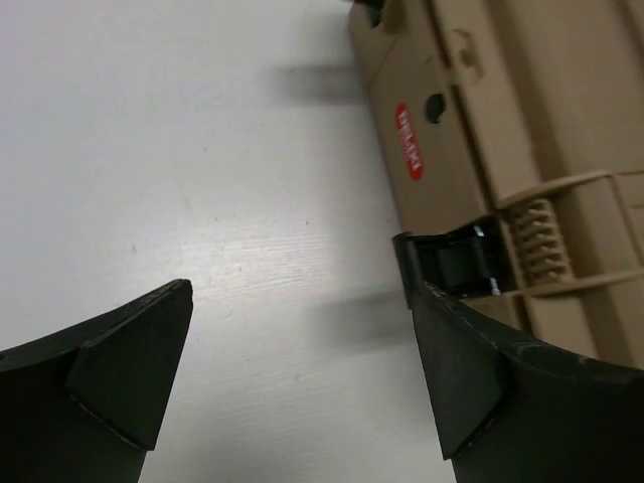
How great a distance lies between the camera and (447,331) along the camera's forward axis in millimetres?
110

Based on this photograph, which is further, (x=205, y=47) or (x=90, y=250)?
(x=205, y=47)

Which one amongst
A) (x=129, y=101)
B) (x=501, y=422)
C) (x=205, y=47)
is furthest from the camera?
(x=205, y=47)

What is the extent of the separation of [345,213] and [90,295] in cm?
25.4

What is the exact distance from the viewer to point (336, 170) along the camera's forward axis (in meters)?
0.43

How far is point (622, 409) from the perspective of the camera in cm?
4.9

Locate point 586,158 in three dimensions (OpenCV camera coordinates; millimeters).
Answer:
(153, -49, 220)

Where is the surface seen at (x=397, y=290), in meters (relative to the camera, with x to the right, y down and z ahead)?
(0.087, 0.047, 0.411)

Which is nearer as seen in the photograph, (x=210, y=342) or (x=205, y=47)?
(x=210, y=342)

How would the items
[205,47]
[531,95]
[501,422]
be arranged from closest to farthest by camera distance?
[501,422] < [531,95] < [205,47]

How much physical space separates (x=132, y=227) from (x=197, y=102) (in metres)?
0.15

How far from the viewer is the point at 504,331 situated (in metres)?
0.09

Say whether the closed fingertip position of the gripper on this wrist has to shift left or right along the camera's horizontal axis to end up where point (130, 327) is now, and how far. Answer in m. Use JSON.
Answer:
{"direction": "left", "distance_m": 0.042}

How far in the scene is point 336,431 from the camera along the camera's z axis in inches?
14.28

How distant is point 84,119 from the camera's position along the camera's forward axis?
38.0 centimetres

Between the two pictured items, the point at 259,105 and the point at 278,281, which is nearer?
the point at 278,281

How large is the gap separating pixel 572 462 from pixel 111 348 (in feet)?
0.31

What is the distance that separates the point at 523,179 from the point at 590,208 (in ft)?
0.12

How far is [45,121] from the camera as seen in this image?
0.37 m

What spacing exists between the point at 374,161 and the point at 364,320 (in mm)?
176

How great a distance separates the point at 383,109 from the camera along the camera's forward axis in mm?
400

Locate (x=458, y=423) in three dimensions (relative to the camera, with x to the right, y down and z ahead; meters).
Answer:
(0.037, 0.046, 0.102)

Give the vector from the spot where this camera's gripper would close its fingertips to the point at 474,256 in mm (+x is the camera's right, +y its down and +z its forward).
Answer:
(106, -10, 98)

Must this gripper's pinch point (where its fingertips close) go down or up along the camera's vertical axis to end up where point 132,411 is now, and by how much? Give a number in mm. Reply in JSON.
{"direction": "down", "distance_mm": 27}

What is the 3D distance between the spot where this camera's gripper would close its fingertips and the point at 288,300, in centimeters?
23.7

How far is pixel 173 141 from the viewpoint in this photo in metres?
0.40

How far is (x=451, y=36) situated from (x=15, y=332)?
15.95 inches
